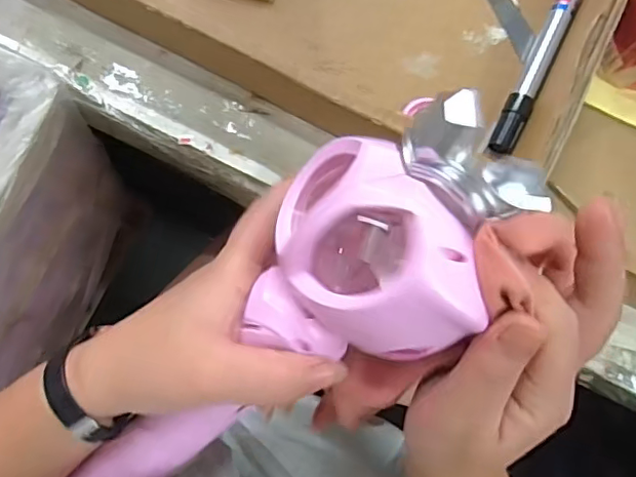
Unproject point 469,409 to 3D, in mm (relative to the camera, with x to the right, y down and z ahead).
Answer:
(59, 67, 239)

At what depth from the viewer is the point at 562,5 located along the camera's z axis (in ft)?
1.32

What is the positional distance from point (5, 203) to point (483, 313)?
0.28 meters

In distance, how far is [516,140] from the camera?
38.7cm

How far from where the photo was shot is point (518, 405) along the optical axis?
23.9cm

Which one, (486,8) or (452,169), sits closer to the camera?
(452,169)

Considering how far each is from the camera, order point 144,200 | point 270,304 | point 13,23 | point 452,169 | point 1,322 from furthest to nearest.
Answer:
point 144,200, point 1,322, point 13,23, point 270,304, point 452,169

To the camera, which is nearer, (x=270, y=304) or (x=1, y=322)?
(x=270, y=304)

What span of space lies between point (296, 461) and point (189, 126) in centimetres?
23.0

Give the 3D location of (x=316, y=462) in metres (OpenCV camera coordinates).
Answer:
(-0.002, 0.144, 0.383)

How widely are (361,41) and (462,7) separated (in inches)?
2.93

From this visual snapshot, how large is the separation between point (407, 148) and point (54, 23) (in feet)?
0.94

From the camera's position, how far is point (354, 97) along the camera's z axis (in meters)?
0.34

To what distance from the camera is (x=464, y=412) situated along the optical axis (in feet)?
0.79

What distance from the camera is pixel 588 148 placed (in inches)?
15.79

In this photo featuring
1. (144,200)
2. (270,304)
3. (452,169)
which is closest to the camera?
(452,169)

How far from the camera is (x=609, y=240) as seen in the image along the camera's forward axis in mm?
224

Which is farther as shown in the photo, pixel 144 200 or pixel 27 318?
pixel 144 200

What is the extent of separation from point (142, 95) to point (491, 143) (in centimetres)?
23.6

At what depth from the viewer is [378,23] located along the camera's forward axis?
404mm

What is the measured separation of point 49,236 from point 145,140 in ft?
0.51

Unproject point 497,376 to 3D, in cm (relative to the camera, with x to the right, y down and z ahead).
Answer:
(6.7, 5.2, 22.9)

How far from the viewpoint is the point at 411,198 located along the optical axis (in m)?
0.22
